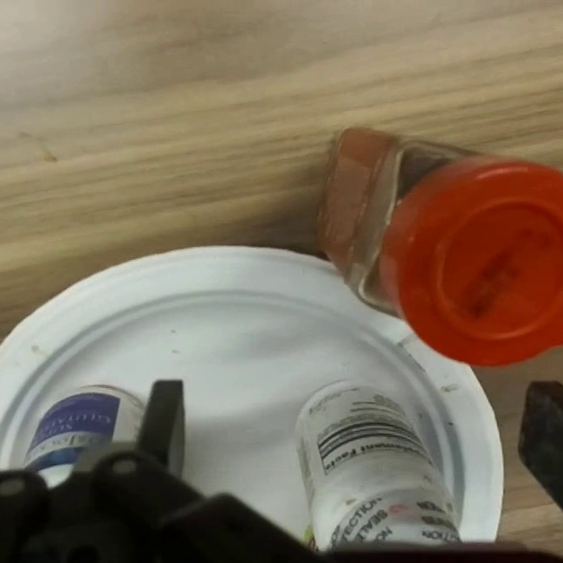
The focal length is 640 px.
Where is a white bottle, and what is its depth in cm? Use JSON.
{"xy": [372, 450], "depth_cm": 20.9}
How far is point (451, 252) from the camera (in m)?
0.129
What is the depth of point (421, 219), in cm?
12.8
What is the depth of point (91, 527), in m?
0.111
